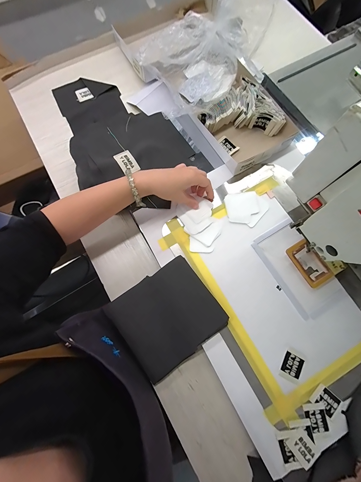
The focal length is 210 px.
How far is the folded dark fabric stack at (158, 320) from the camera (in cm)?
37.2
